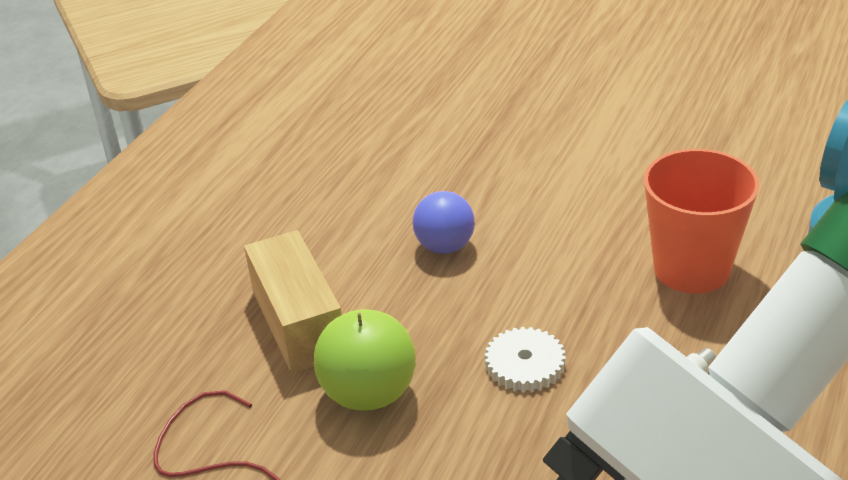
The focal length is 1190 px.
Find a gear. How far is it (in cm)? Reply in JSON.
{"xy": [529, 370], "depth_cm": 83.4}
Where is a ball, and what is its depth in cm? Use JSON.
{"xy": [443, 222], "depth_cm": 92.2}
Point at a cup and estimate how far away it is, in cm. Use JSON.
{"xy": [691, 236], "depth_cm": 85.7}
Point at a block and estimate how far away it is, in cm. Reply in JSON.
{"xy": [291, 295], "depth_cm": 85.4}
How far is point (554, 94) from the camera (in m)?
1.133
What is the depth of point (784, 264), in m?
0.920
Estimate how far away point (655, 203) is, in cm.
85.9
